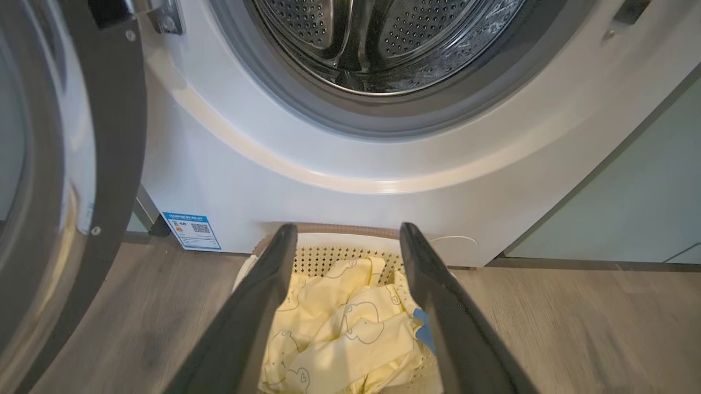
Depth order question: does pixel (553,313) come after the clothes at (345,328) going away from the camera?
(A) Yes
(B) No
A
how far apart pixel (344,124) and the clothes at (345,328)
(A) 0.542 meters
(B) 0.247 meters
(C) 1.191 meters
B
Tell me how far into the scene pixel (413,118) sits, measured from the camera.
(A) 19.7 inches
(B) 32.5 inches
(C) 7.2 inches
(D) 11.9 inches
D
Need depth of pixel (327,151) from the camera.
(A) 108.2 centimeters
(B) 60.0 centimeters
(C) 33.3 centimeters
C
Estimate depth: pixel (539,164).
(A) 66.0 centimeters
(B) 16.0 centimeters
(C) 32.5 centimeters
C
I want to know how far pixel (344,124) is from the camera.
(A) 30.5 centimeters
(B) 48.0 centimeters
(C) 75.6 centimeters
A
